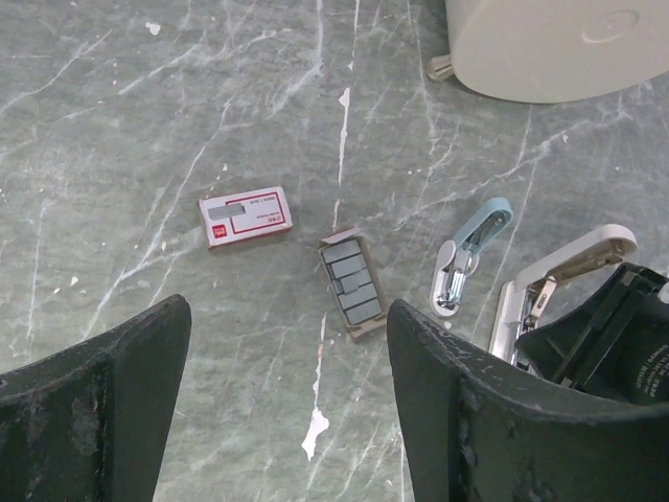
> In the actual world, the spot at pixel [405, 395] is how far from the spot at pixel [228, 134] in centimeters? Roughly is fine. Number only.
31
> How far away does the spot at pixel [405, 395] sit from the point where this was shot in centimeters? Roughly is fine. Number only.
12
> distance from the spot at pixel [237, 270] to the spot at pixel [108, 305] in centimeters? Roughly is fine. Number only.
10
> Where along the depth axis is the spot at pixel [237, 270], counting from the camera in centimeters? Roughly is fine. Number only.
36
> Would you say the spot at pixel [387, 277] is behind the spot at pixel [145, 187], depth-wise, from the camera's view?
Yes.
